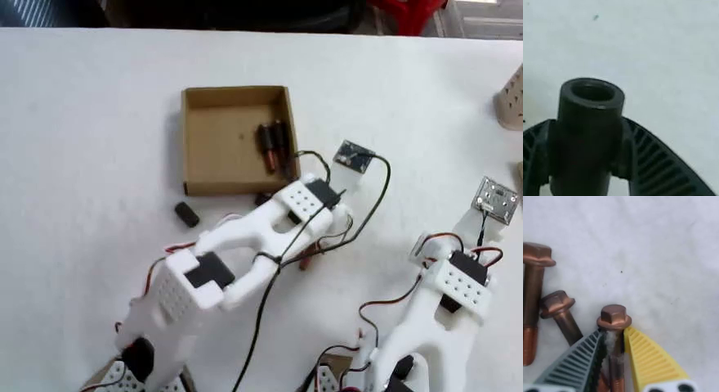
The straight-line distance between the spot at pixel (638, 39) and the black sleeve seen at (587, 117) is 5.9 cm.
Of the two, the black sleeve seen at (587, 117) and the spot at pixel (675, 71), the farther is the spot at pixel (675, 71).
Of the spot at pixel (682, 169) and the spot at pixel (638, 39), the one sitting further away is the spot at pixel (638, 39).
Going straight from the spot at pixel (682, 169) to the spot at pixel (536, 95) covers 7.6 cm.
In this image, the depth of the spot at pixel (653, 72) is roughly 16.2 cm.
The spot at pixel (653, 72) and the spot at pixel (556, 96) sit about 4.0 cm from each other.
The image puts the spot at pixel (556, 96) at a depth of 16.0 cm.
